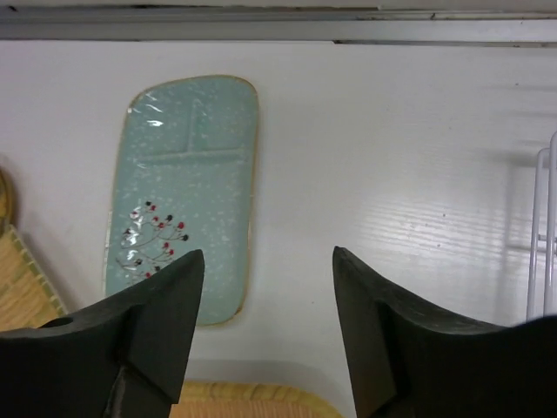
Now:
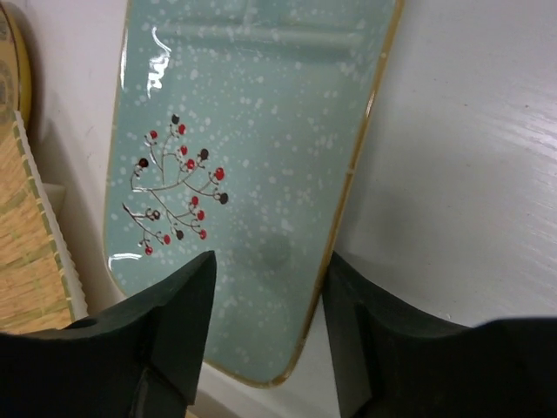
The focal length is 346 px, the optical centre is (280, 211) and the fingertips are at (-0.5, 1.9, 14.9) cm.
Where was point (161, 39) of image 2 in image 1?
[138, 164]
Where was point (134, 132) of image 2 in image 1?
[122, 214]
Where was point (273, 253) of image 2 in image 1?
[221, 255]
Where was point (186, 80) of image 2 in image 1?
[154, 182]
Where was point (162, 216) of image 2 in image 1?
[143, 261]
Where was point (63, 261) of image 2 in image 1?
[66, 312]
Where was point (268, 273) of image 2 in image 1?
[219, 267]
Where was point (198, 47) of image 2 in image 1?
[160, 165]
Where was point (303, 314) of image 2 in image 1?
[243, 270]
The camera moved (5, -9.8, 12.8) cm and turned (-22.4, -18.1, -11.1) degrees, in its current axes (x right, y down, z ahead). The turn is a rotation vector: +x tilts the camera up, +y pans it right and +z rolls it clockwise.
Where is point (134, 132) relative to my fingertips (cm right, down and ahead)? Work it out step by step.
Match in image 1: (122, 214)
Lens distortion: small
Corrected for the turn = (122, 214) rotated by (22.4, 18.1, 11.1) degrees = (249, 57)
Parallax in x = 249 - 134 = 115 px
Pixels from centre = 249 - 280 = -31 px
Depth = (focal length * move right - pixels from centre * move ahead) / parallax = (346 * 5 - (-31) * 12.8) / 115 = (1730 - (-396.8)) / 115 = 2126.8 / 115 = 18.5 cm
Right of the camera = (x - centre x) * depth / focal length = (134 - 280) * 18.5 / 346 = -7.8 cm
Down from the camera = (y - centre y) * depth / focal length = (132 - 211) * 18.5 / 346 = -4.2 cm
From the fingertips = (right, down, depth) - fingertips = (-7.8, -4.2, 18.5) - (-0.5, 1.9, 14.9) = (-7.3, -6.1, 3.6) cm
Between the fingers? no
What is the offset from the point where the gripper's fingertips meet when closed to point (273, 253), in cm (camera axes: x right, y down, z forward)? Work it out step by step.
Match in image 1: (221, 255)
Lens distortion: small
Corrected for the turn = (221, 255) rotated by (22.4, 18.1, 11.1) degrees = (338, 115)
Parallax in y = 115 - 253 = -138 px
Pixels from centre = 115 - 211 = -96 px
Depth = (focal length * move down - pixels from centre * move ahead) / parallax = (346 * (-9.8) - (-96) * 12.8) / (-138) = (-3390.8 - (-1228.8)) / (-138) = -2162 / (-138) = 15.7 cm
Right of the camera = (x - centre x) * depth / focal length = (273 - 280) * 15.7 / 346 = -0.3 cm
Down from the camera = (y - centre y) * depth / focal length = (253 - 211) * 15.7 / 346 = 1.9 cm
From the fingertips = (right, down, depth) - fingertips = (-0.3, 1.9, 15.7) - (-0.5, 1.9, 14.9) = (0.2, 0.0, 0.8) cm
Between the fingers? maybe
